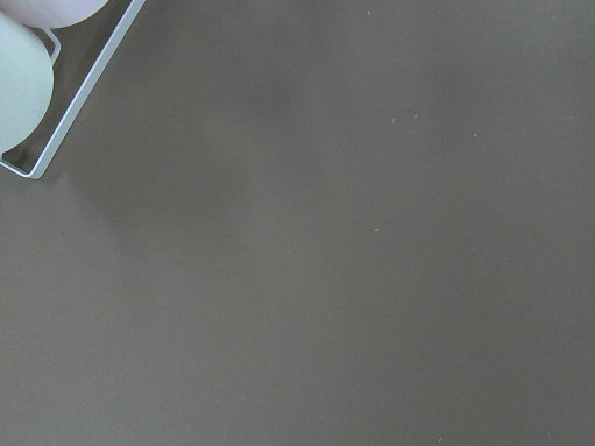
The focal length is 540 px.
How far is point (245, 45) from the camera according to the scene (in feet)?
1.173

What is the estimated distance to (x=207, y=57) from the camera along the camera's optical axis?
14.03 inches

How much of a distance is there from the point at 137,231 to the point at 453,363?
0.741 ft

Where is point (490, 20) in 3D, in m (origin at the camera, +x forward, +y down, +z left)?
(0.365, -0.135, -0.129)

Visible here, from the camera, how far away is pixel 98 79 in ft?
1.159

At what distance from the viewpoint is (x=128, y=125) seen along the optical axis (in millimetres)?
354

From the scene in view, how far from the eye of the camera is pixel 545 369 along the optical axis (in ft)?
1.197

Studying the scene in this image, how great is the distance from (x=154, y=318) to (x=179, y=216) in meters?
0.069

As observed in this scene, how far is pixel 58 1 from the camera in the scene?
0.833ft

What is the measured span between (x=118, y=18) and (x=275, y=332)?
0.758 ft

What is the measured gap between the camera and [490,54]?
1.198 feet

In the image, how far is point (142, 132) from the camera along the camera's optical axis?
35.4cm

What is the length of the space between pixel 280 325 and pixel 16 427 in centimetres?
18.5

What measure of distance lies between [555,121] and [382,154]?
11.8 cm

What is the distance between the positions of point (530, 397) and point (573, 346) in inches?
1.76

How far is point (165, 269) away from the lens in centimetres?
35.4

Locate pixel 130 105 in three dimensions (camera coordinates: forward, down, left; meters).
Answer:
(0.354, -0.078, 0.110)

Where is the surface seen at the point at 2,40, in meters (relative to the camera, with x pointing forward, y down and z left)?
(0.241, -0.083, 0.134)
